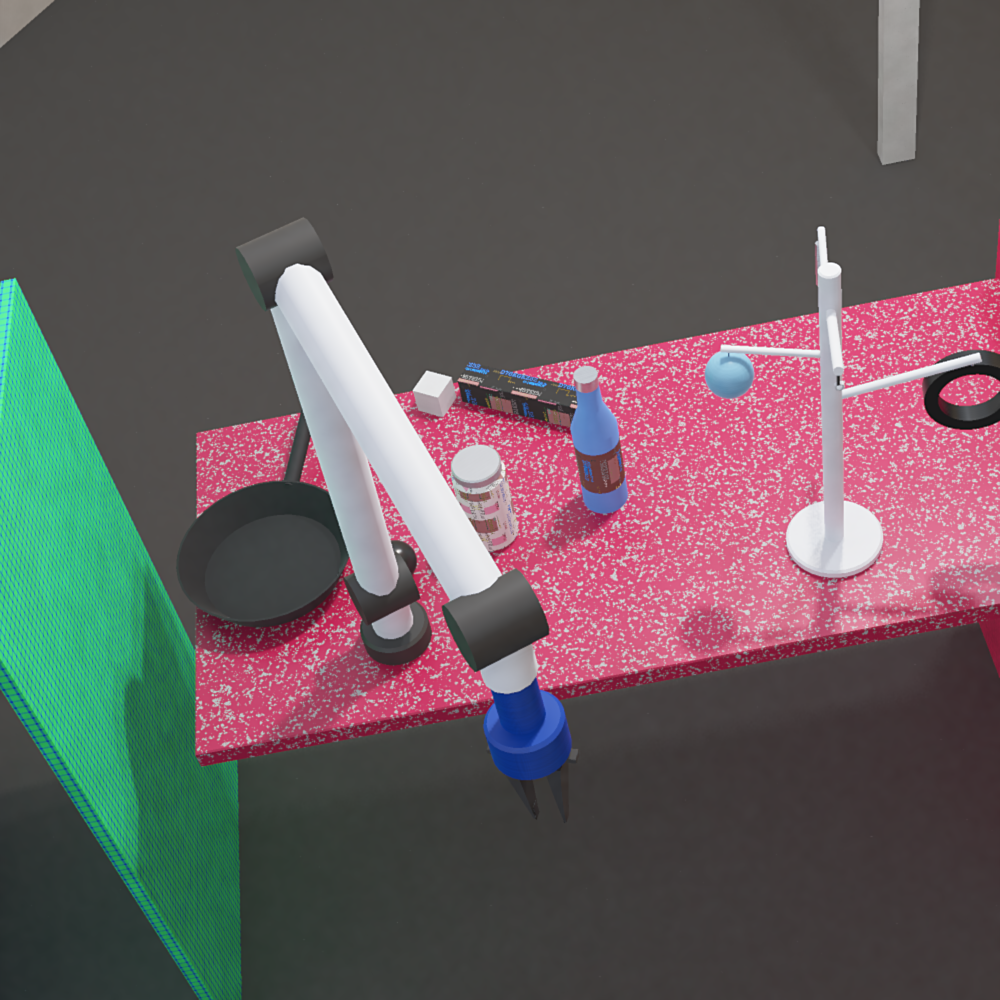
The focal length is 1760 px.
Is the pan at pixel (265, 549) less than 1.2 meters from the camera?
No.

Is the bottle at pixel (597, 446) less than 1 meter from the camera?
No.

Is the box at pixel (518, 394) less than 5 meters from the camera?
Yes.

Is the surface at (285, 350) less than 4 meters from the camera?
Yes.

Is the surface at (980, 721) less than 1 meter from the camera?
No.

Is the surface at (279, 304) less than 3.4 meters from the camera?
Yes.

